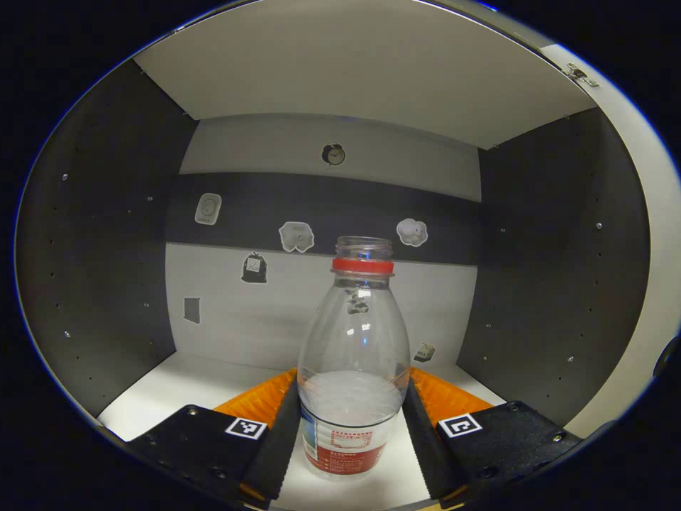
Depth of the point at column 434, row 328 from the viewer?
Its depth is about 0.315 meters.
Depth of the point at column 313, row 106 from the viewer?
Its depth is about 0.253 meters.
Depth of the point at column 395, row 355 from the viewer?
Its depth is about 0.095 meters.
